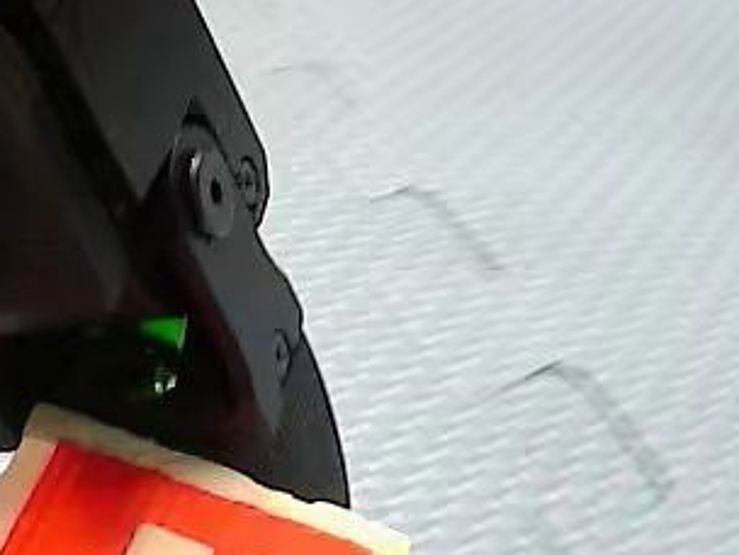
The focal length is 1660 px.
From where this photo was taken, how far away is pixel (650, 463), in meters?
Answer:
0.210 m from the camera.
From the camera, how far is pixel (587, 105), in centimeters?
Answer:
It's 30.1 cm away.
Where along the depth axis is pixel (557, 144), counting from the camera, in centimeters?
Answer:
About 28.5 cm.
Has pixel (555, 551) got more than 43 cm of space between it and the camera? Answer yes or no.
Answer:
No.
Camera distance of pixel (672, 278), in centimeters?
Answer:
Estimated at 24.9 cm.
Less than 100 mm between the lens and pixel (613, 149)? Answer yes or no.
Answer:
No.
